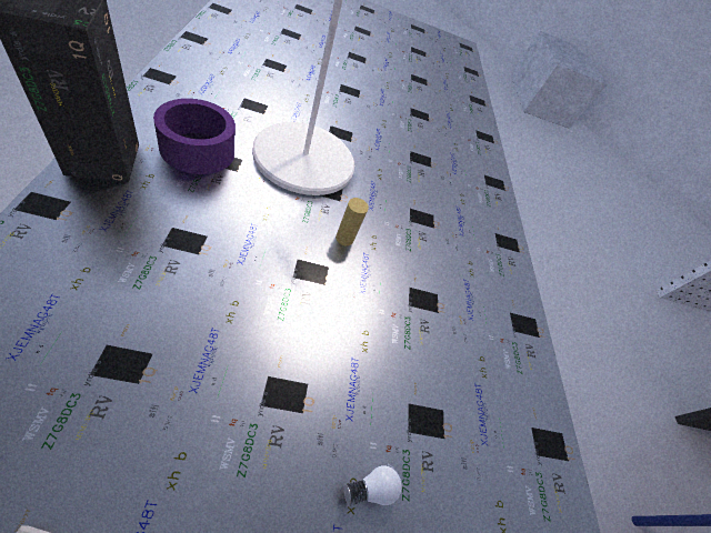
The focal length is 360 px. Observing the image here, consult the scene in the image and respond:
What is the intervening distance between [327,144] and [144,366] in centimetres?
41.2

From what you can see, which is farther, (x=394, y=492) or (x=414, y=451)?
(x=414, y=451)

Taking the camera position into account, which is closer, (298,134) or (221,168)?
(221,168)

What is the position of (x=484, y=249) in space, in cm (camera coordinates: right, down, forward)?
(20.6, -2.7, 57.2)

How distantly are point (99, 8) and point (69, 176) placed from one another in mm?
192

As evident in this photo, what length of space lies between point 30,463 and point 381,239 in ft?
1.387

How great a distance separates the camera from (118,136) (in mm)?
406

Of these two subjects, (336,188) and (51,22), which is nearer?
(51,22)

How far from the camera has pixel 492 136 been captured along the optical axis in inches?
31.29

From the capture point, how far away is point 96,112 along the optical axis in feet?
1.227

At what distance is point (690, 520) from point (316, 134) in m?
1.482

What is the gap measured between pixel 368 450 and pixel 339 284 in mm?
190

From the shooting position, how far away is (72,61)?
0.332 m

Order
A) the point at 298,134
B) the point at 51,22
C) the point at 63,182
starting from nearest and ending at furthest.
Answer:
the point at 51,22, the point at 63,182, the point at 298,134

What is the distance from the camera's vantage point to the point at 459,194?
63.6cm

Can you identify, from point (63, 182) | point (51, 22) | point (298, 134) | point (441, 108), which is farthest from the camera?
point (441, 108)

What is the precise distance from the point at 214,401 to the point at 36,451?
133mm

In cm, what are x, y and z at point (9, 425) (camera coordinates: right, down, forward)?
(-27.6, 12.7, 28.8)

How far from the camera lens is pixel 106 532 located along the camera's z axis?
269 mm

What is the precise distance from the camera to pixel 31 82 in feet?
1.121

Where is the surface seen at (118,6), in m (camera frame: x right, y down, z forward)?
(-1.357, -1.491, 2.062)

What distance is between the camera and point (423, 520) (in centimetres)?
33.3

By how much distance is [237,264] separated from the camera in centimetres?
42.9
